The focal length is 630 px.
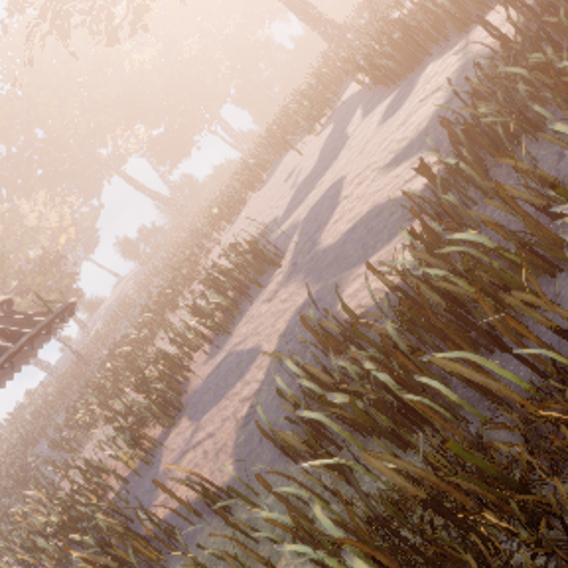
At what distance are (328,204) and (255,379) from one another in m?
5.77

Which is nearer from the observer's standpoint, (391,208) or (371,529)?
(371,529)

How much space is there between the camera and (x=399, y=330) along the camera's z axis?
8.99m

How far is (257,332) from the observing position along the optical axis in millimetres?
13974

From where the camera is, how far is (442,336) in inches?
310

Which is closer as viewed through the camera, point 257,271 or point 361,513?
point 361,513

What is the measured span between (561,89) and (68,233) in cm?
6144

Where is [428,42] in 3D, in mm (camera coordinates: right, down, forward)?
(3691, -6510, 18144)

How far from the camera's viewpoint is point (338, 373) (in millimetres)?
8605

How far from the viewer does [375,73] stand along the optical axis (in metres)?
18.1

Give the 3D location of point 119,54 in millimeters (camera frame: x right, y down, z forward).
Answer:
(-17548, -24094, 64215)

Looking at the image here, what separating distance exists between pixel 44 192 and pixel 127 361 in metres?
37.7

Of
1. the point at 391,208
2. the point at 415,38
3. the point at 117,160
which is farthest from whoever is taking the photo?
the point at 117,160

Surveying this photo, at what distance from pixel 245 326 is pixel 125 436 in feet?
14.0

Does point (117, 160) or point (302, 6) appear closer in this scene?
point (302, 6)

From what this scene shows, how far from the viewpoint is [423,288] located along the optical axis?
710 centimetres

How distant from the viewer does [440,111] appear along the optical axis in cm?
1414

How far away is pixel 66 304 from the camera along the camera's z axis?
1831 centimetres

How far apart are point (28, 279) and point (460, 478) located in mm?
38015

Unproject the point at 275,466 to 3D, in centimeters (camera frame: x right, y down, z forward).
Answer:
(-21, 271, 947)

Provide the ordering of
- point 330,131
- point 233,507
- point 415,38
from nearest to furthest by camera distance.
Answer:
point 233,507, point 415,38, point 330,131

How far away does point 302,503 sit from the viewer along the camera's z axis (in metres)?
8.36

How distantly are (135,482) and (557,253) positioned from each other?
11021mm
